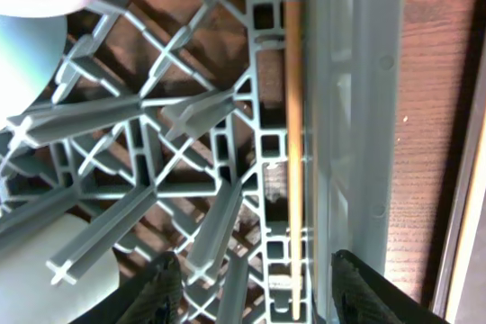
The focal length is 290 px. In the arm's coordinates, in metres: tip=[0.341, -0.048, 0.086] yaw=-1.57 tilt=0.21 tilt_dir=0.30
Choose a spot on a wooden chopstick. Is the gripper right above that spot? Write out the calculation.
Wooden chopstick: at (295, 154)
Where the gripper would land: (259, 185)
Offset right in the picture ≈ 0.019 m
Offset up in the picture ≈ 0.020 m
Picture right, in the arm's axes = (cos(yaw), sin(yaw)) = (cos(-1.57), sin(-1.57)) = (0.001, -1.000)
Picture up, in the arm's axes = (-sin(yaw), cos(yaw)) = (1.000, 0.001)
Move = offset right × picture right + offset up × picture up = 0.019 × (0.001, -1.000) + 0.020 × (1.000, 0.001) = (0.020, -0.019) m
New position = tip + move = (0.341, -0.048) + (0.020, -0.019) = (0.361, -0.067) m
Distance to move = √(0.020² + (-0.019)²) = 0.028 m
Lined up (within 0.02 m)? 0.028 ≥ 0.02, so no
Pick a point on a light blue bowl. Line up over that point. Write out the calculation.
Light blue bowl: at (0, 45)
Where the gripper would land: (259, 185)
Offset right in the picture ≈ -0.089 m
Offset up in the picture ≈ 0.070 m
Picture right, in the arm's axes = (cos(yaw), sin(yaw)) = (cos(-1.57), sin(-1.57)) = (0.001, -1.000)
Picture up, in the arm's axes = (-sin(yaw), cos(yaw)) = (1.000, 0.001)
Move = offset right × picture right + offset up × picture up = -0.089 × (0.001, -1.000) + 0.070 × (1.000, 0.001) = (0.070, 0.089) m
New position = tip + move = (0.341, -0.048) + (0.070, 0.089) = (0.411, 0.041) m
Distance to move = √(0.070² + 0.089²) = 0.113 m
Lined up to begin with (within 0.02 m)? 0.113 ≥ 0.02, so no
